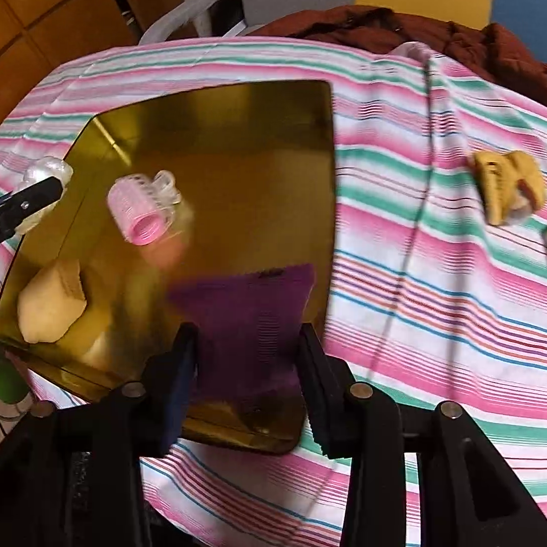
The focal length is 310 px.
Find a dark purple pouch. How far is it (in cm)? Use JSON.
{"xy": [249, 318], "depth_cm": 11.3}
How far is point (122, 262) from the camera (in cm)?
26.3
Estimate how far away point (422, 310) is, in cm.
18.2
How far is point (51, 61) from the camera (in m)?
0.736
